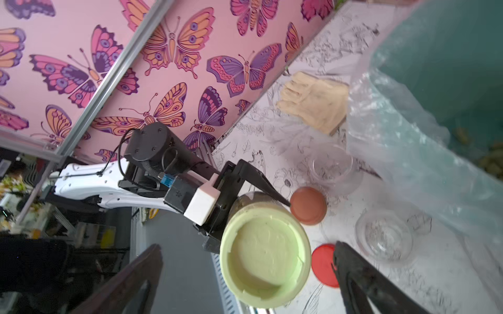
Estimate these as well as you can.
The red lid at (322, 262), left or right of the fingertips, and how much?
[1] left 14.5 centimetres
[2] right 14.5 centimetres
[2] right 14.5 centimetres
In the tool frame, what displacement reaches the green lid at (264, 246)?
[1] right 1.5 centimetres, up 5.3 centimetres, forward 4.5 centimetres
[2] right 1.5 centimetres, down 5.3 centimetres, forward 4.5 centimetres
[2] right 1.5 centimetres, down 5.3 centimetres, forward 4.5 centimetres
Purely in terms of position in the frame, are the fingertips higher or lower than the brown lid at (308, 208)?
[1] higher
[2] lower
[2] lower
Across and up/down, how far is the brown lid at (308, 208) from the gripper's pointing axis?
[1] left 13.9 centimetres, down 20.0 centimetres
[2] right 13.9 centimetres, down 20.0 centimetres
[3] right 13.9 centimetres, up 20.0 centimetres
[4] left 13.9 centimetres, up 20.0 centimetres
[2] right 13.9 centimetres, down 20.0 centimetres
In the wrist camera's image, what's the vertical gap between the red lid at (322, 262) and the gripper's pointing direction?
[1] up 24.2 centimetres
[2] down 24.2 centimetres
[2] down 24.2 centimetres
